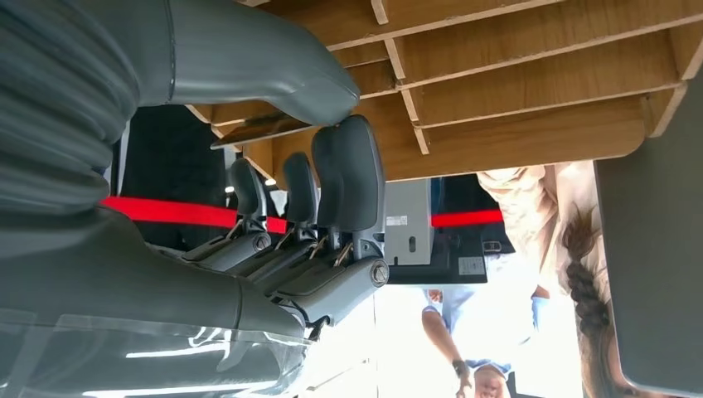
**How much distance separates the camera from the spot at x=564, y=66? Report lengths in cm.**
14.4cm

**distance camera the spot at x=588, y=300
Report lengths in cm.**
70.0cm

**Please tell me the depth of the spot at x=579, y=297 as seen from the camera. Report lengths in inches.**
27.8in

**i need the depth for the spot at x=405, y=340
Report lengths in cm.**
328.5cm

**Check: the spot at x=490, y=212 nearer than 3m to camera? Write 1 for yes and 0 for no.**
1

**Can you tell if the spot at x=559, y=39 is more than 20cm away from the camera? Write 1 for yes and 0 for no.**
0

